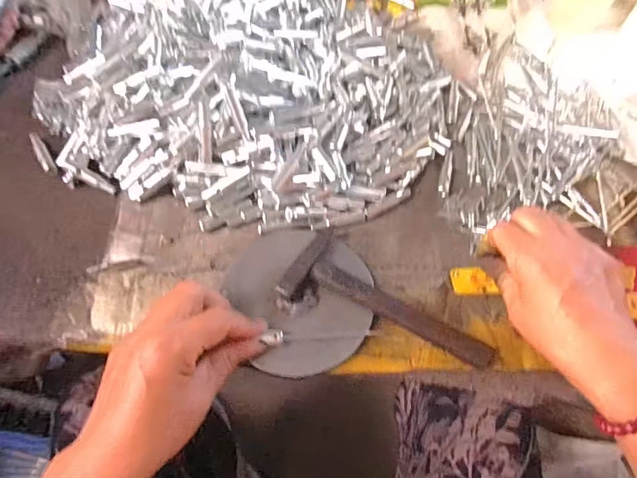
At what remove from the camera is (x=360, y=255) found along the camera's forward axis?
1.312 ft

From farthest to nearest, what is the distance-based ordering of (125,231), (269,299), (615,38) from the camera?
(615,38), (125,231), (269,299)

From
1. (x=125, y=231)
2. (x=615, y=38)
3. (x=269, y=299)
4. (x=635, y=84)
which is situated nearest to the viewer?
(x=269, y=299)

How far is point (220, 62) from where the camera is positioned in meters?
0.422

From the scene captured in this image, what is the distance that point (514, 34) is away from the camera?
54.4cm

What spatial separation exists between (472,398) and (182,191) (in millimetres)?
344

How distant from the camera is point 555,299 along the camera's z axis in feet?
1.011

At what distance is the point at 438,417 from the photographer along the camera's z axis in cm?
44.7

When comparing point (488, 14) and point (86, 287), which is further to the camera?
point (488, 14)

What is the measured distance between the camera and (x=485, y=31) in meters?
0.549

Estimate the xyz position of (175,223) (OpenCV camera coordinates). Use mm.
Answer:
(-131, -13, 418)

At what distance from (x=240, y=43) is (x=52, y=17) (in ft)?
0.801

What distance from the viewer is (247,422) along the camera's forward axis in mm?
860

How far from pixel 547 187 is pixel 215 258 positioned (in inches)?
12.81

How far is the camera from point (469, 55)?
0.533 meters

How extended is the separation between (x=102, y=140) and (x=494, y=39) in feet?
1.489

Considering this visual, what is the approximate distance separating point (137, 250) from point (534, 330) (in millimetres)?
333

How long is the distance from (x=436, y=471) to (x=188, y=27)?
505 mm

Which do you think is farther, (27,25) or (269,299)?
(27,25)

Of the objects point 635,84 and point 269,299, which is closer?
point 269,299

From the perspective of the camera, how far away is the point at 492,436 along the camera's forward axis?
41.9 cm

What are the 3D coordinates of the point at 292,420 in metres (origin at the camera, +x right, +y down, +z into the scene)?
(-0.049, 0.354, 0.866)

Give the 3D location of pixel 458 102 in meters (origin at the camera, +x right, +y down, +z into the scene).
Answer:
(0.153, -0.148, 0.489)
